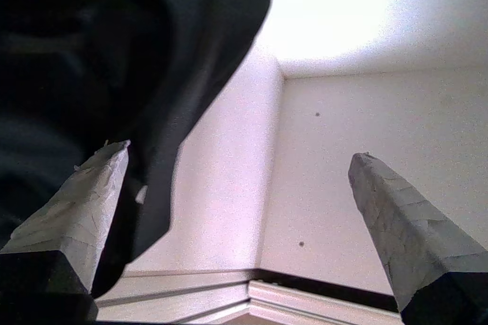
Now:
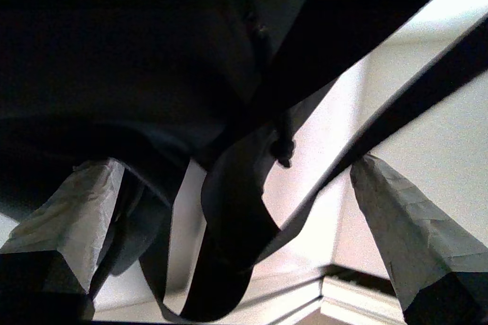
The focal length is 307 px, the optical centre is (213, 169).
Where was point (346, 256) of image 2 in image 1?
[271, 261]
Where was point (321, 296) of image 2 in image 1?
[249, 299]
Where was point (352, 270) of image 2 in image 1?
[278, 273]
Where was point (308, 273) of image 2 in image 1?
[232, 275]
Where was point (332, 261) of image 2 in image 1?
[257, 265]
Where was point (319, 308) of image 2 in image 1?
[248, 310]
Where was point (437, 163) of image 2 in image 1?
[340, 178]
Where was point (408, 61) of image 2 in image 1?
[314, 95]
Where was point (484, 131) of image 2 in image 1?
[372, 151]
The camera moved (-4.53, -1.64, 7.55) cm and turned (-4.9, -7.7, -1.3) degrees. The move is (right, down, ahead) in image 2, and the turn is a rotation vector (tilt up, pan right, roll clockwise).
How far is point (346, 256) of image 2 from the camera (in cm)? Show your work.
Match in image 1: (271, 261)
Lens distortion: small
Without the rotation = (271, 261) rotated by (4.9, 7.7, 1.3) degrees = (311, 237)
Disparity in x = 311 - 346 = -35 px
Pixels from centre = 311 - 213 = 98 px
Depth = (focal length * move right - pixels from centre * move ahead) / disparity = (307 * (-4.53) - 98 * 7.55) / (-35) = (-1390.71 - 739.9) / (-35) = -2130.61 / (-35) = 60.9 cm
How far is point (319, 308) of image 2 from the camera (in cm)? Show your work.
Match in image 1: (248, 310)
Lens distortion: small
Without the rotation = (248, 310) rotated by (4.9, 7.7, 1.3) degrees = (286, 283)
Disparity in x = 286 - 319 = -33 px
Pixels from centre = 286 - 213 = 73 px
Depth = (focal length * move right - pixels from centre * move ahead) / disparity = (307 * (-4.53) - 73 * 7.55) / (-33) = (-1390.71 - 551.15) / (-33) = -1941.86 / (-33) = 58.8 cm
